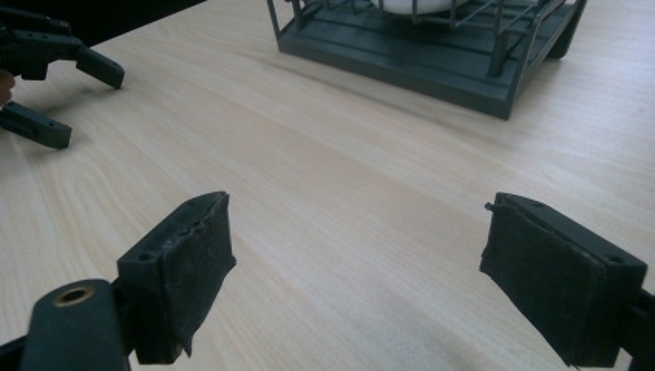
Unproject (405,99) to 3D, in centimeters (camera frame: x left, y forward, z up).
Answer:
(-5.7, 24.2, 6.3)

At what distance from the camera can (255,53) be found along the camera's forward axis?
0.343m

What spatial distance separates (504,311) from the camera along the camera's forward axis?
131mm

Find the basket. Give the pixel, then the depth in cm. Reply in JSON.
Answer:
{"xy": [431, 59], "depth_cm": 24.0}

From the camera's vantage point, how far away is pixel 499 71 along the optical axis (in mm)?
210

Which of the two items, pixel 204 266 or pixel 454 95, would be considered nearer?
pixel 204 266

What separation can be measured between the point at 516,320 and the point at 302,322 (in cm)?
8.4

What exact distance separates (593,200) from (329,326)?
0.458 ft

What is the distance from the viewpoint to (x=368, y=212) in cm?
17.5

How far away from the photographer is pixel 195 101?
28.8 cm

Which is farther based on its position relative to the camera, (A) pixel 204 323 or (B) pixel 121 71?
(B) pixel 121 71

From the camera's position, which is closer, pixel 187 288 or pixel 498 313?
pixel 187 288

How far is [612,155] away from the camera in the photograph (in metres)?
0.178

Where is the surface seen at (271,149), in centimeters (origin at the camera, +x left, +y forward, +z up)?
(3.7, 22.4, 2.5)

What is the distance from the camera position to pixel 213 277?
0.283ft

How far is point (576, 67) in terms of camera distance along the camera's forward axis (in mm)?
242

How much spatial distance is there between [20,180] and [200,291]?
0.255 metres

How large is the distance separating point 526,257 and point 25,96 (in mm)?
462
